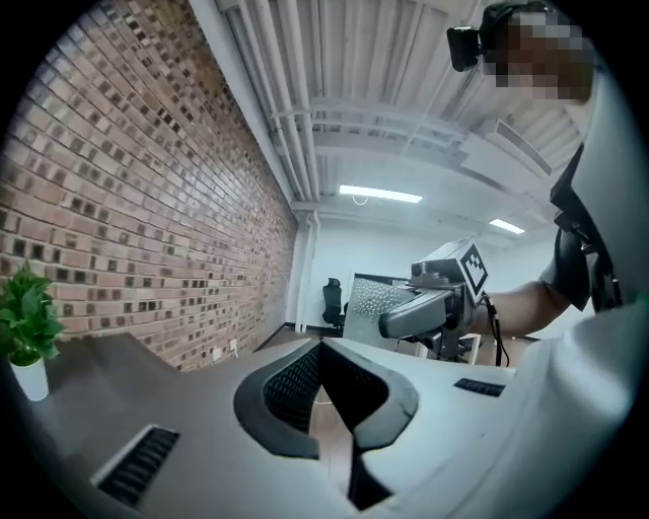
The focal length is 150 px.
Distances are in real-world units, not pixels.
Distance (the point at x=321, y=306, the point at x=346, y=173) ... 2.56 m
the point at x=331, y=292 z distance from camera ... 2.93 m
the point at x=460, y=229 distance to camera ... 2.71 m
estimated depth of the point at x=346, y=173 ... 2.35 m
range to the point at x=437, y=292 ... 0.14 m
